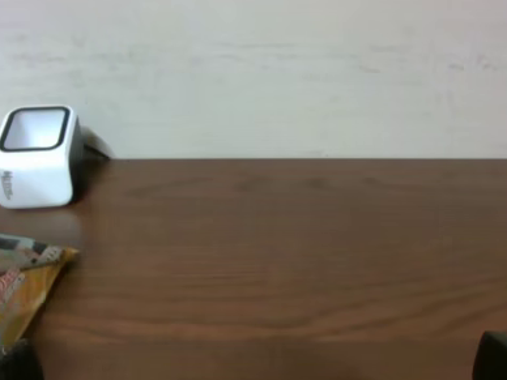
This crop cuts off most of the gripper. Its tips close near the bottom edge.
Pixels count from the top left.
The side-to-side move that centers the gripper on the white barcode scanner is 0.237 m left.
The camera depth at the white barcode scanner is 0.460 m.
